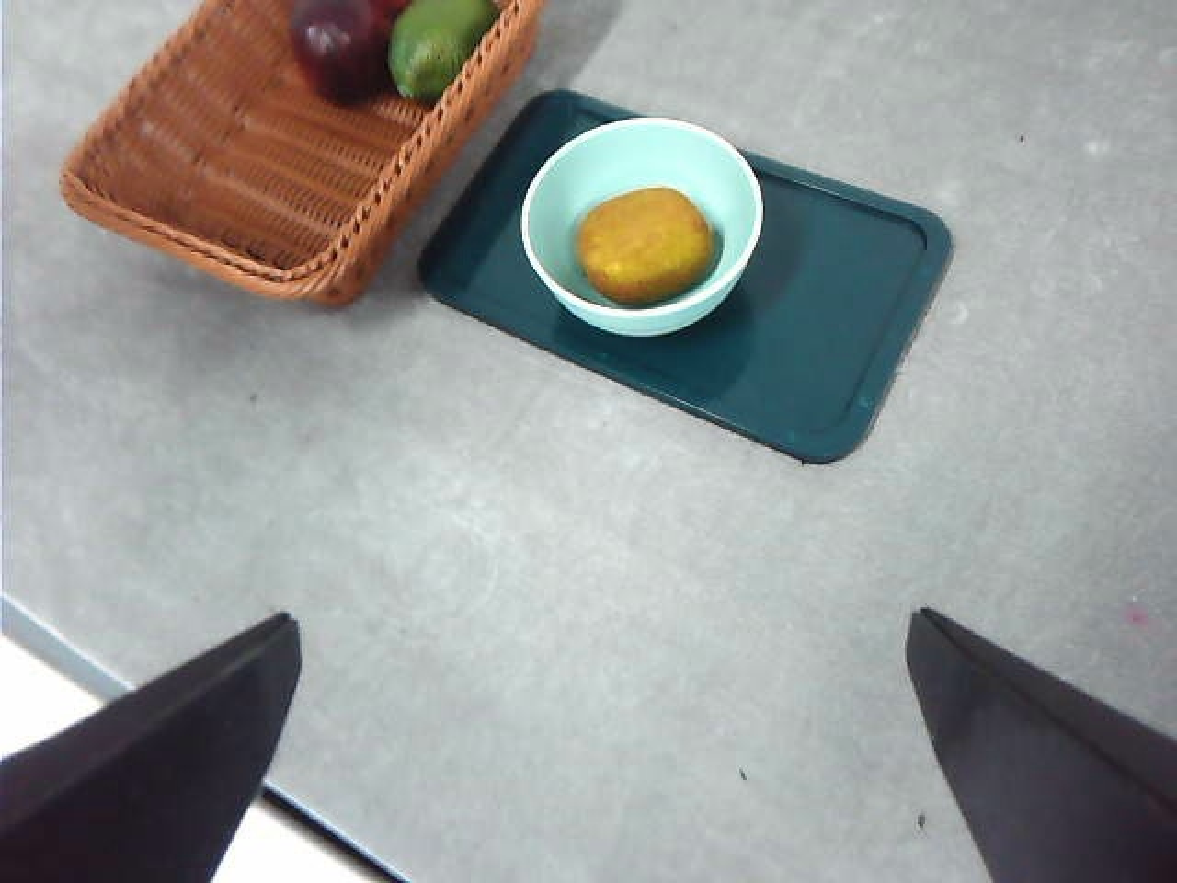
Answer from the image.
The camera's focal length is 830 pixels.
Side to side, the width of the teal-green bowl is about 12.2 cm.
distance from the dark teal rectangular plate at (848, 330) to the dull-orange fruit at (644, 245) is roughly 11.8 cm
